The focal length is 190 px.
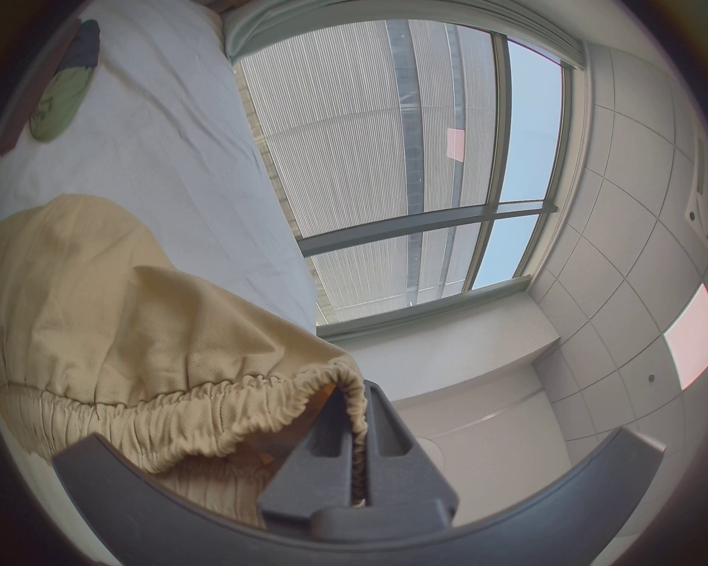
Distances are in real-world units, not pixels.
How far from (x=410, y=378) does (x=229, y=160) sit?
205.8cm

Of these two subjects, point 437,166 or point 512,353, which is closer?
point 437,166

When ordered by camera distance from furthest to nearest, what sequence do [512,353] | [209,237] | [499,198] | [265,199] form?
[512,353] → [499,198] → [265,199] → [209,237]

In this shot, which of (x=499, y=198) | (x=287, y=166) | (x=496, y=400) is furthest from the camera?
(x=496, y=400)

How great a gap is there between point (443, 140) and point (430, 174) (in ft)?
0.859

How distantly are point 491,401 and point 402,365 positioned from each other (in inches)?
54.59

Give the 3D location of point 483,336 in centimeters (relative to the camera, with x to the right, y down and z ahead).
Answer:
(141.9, 58.3, 181.5)

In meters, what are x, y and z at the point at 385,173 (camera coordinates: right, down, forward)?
(0.215, -0.750, 1.182)

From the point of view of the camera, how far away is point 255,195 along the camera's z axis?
75.8 cm

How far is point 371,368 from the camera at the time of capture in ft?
5.976

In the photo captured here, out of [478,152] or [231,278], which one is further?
[478,152]

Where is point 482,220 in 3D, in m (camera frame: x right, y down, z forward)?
(1.078, -0.528, 1.376)

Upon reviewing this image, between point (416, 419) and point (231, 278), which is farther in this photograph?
point (416, 419)

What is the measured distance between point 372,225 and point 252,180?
3.009 feet

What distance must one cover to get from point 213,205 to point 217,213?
0.028 metres

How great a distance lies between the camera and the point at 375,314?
200.1cm

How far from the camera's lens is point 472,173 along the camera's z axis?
48.43 inches

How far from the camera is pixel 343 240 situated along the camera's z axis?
137.7 centimetres

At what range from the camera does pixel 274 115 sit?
2.660 ft

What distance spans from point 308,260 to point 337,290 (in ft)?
1.425

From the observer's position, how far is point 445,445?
1.653m

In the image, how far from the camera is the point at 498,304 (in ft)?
6.586

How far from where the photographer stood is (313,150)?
39.78 inches
